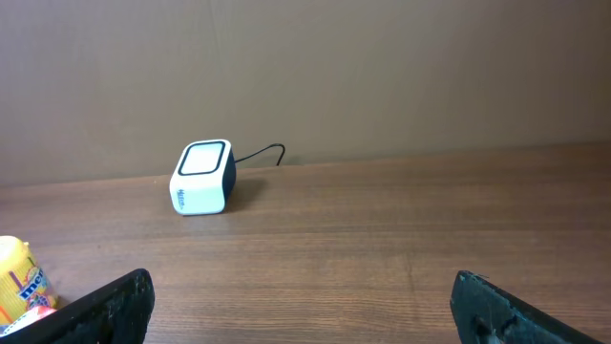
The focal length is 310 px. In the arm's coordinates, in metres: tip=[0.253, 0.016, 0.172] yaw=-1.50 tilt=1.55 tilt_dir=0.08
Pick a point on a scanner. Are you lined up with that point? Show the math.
Scanner: pixel (200, 179)
Spot straight below the gripper: below the image
Offset right in the image: about -0.184 m
Offset up in the image: about 0.366 m
Image right, in the arm's axes = (cos(yaw), sin(yaw)) = (cos(-1.50), sin(-1.50)) = (0.071, -0.997)
Image up, in the arm's axes = (-sin(yaw), cos(yaw)) = (0.997, 0.071)
Move = offset right * image right + offset up * image up = -0.184 * (0.071, -0.997) + 0.366 * (0.997, 0.071) = (0.352, 0.209) m
Target = tip + move = (0.253, 0.016) + (0.352, 0.209) = (0.605, 0.225) m
Distance to move = sqrt(0.352^2 + 0.209^2) = 0.409 m
Lined up (within 0.02 m)? 0.409 >= 0.02, so no
